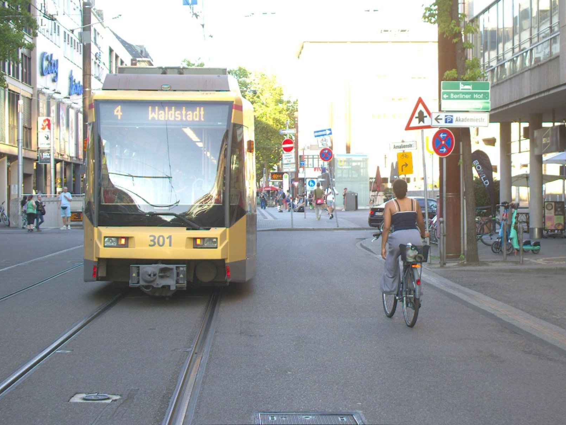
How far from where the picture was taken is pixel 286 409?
28.6 feet

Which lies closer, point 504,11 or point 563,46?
point 563,46

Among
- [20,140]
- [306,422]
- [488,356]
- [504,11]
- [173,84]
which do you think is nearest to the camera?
[306,422]

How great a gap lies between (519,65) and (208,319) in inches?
956

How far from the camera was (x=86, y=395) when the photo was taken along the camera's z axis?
30.4ft

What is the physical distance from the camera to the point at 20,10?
37.3 metres

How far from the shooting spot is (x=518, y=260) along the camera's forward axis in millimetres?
26651

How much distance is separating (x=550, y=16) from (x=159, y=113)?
17.8m

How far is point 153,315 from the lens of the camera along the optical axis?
15651 mm

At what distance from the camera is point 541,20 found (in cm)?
3253

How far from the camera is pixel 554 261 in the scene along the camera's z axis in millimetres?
25976

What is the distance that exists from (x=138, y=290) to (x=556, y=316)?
5414 millimetres

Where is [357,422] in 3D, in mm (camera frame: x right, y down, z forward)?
(511, 1422, 8268)

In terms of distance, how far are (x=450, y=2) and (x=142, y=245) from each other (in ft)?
39.1

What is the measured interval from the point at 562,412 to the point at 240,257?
813cm

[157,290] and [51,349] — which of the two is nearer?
[51,349]

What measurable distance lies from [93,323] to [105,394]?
5178 mm

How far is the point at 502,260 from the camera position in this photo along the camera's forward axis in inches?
1054

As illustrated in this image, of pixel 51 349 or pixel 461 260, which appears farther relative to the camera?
pixel 461 260

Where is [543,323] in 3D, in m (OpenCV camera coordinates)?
(3.23, 1.36, 14.99)

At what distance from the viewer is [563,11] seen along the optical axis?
30397mm

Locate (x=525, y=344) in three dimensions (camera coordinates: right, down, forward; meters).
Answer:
(2.56, 1.38, 12.75)

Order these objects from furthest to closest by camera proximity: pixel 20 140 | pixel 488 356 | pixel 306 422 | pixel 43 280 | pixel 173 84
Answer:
pixel 20 140, pixel 43 280, pixel 173 84, pixel 488 356, pixel 306 422
